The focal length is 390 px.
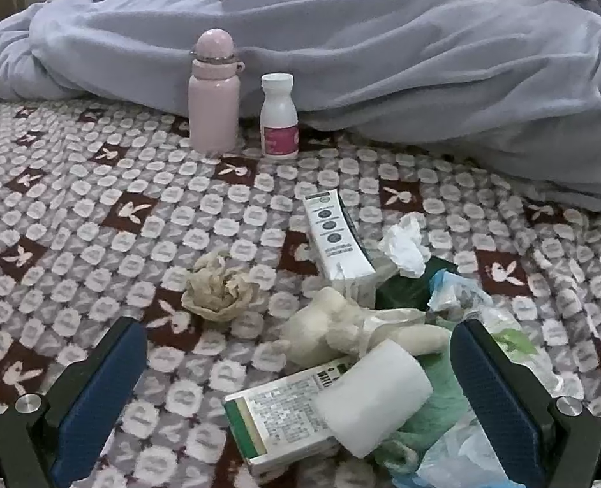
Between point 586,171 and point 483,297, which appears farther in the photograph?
point 586,171

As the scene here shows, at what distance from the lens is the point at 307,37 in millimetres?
454

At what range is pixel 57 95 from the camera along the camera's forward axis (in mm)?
647

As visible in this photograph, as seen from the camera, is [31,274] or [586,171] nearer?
[31,274]

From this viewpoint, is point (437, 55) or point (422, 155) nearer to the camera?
point (437, 55)

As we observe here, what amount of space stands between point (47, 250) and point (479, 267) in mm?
440

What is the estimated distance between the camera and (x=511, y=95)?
0.360m

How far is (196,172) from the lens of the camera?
1.525ft

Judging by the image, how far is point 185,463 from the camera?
0.215 meters

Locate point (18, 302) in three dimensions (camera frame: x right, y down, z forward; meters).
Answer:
(-0.260, 0.059, 0.293)

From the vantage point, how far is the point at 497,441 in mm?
80

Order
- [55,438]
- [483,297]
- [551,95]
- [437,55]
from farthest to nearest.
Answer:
[437,55], [551,95], [483,297], [55,438]

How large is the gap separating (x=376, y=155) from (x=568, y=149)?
24.5cm

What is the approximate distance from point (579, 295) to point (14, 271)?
548 mm

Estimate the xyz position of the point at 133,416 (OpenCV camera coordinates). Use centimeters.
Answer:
(-11.4, 12.1, 23.5)

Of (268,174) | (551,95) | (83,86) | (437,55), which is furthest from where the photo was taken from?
(83,86)

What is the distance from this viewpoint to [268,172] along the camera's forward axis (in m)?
0.470

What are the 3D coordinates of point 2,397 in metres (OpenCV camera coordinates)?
(-0.226, 0.122, 0.220)

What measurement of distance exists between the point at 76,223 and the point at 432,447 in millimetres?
397

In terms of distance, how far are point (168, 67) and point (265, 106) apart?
186 mm

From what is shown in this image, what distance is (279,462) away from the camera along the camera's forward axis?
8.16 inches

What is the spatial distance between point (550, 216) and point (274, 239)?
32.1 centimetres

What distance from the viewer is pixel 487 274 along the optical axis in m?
0.350
